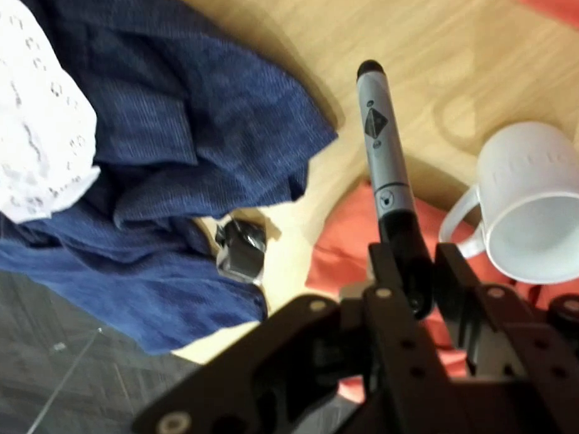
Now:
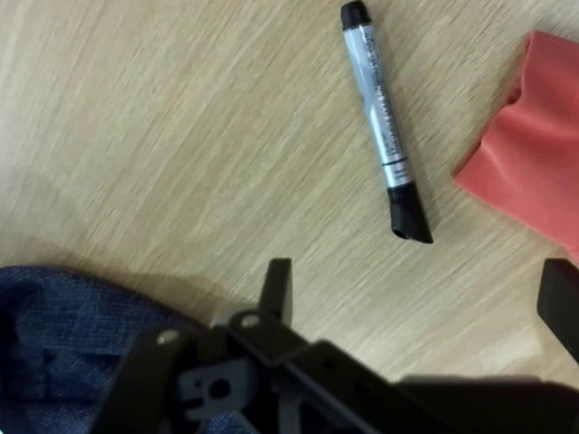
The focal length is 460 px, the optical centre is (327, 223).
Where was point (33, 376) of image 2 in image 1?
[78, 49]
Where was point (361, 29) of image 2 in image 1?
out of view
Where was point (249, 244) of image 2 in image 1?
out of view
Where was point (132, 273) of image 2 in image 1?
out of view
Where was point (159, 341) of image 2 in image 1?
on the gripper
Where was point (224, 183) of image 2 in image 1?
out of view
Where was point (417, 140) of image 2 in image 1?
out of view
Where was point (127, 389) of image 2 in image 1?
on the gripper
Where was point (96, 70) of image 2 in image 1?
out of view
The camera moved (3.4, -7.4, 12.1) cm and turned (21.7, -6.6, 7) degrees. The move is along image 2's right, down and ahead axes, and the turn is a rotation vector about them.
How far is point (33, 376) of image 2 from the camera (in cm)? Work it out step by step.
In image 1: (78, 49)
Lens distortion: small
Without the rotation = (78, 49) rotated by (-21.7, 6.6, -7) degrees = (147, 259)
Disparity in y = 259 - 376 = -117 px
Pixels from centre = 259 - 223 = 36 px
Depth = (focal length * move down - pixels from centre * move ahead) / disparity = (460 * (-7.4) - 36 * 12.1) / (-117) = (-3404 - 435.6) / (-117) = -3839.6 / (-117) = 32.8 cm
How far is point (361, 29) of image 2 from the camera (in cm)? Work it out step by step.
In image 1: out of view, so can't triangulate
Estimated depth: about 23.3 cm
